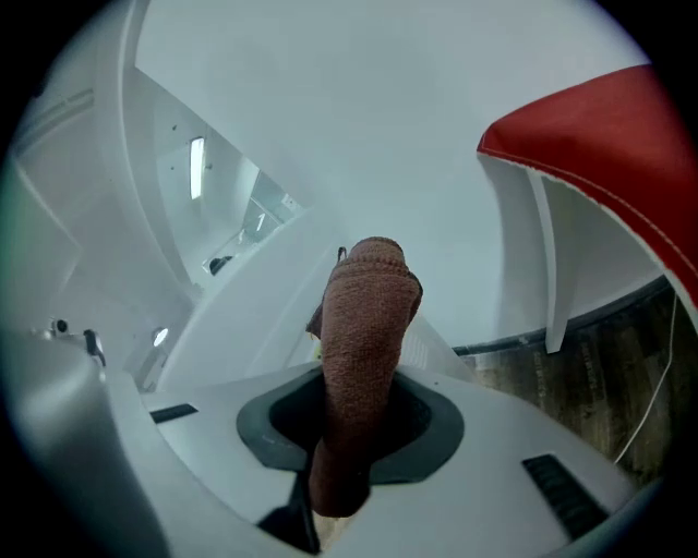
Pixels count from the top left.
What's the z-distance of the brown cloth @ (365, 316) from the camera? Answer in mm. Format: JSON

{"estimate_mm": 74}

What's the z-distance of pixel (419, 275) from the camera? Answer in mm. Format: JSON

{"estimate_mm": 414}

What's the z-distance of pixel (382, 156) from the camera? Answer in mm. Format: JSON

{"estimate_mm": 252}

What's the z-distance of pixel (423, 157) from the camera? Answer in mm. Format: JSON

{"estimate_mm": 229}

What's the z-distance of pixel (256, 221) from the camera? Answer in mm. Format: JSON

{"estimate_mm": 3290}

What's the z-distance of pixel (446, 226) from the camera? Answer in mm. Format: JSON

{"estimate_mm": 300}

